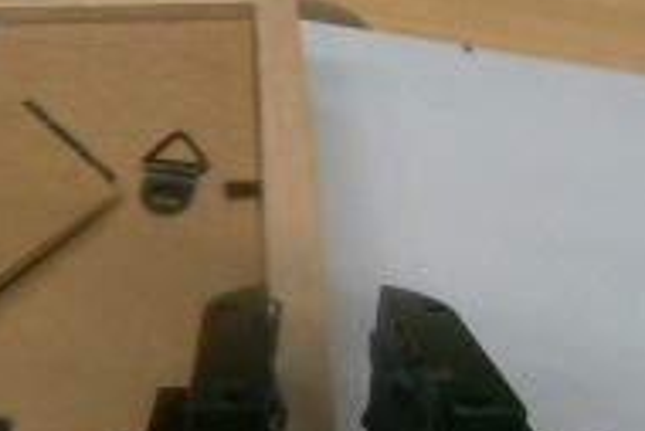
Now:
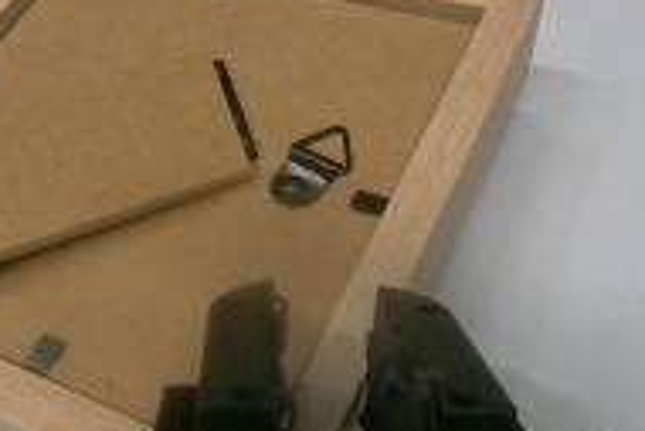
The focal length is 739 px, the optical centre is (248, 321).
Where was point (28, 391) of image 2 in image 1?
moved
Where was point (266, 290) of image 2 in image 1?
moved
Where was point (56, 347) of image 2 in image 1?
moved
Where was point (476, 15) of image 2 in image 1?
moved
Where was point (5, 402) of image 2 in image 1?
moved
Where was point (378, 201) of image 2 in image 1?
moved
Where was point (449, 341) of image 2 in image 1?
on the gripper
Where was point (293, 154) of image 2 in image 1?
moved
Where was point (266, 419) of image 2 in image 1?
on the gripper
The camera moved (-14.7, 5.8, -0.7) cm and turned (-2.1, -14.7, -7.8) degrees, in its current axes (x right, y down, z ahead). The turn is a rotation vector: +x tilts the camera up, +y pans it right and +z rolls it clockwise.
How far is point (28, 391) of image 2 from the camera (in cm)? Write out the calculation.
Same point in image 1: it moved, so can't triangulate
Depth by eye ~ 10.2 cm
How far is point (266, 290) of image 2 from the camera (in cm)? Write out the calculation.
Same point in image 1: it moved, so can't triangulate
Depth by eye ~ 10.2 cm
